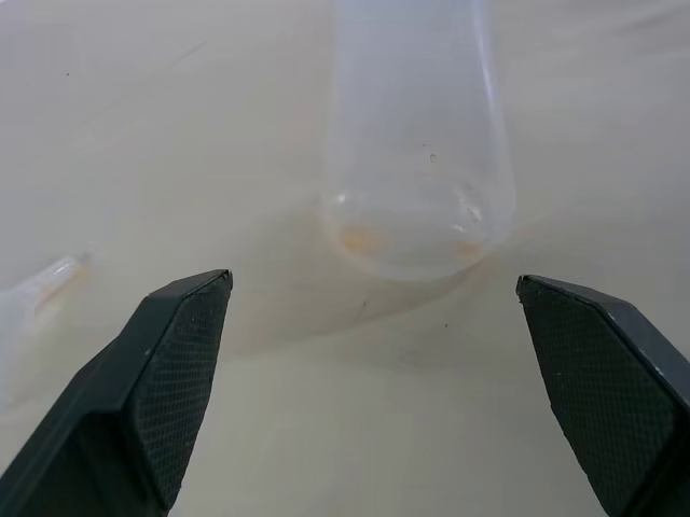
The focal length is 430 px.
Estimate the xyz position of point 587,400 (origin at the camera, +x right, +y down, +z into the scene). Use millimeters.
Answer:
(43, 25, 75)

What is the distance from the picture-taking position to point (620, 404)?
2.61 inches

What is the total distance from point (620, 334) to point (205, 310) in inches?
2.85

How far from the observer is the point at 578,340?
0.08 meters

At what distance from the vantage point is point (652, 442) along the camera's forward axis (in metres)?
0.06

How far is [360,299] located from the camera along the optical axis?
143mm

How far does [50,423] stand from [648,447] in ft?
0.27

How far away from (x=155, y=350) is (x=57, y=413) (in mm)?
14

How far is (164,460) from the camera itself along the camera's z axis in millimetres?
64

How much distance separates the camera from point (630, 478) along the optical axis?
6.4 centimetres

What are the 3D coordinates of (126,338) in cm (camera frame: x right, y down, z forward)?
(-3.3, 1.2, 6.4)

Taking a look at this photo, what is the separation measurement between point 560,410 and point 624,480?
19 mm

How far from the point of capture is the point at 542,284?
0.301 feet

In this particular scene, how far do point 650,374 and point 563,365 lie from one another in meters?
0.02

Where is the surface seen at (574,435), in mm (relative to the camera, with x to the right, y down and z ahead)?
(43, 33, 78)

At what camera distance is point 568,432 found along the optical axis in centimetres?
8.0

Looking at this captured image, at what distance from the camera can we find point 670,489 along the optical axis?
59 millimetres
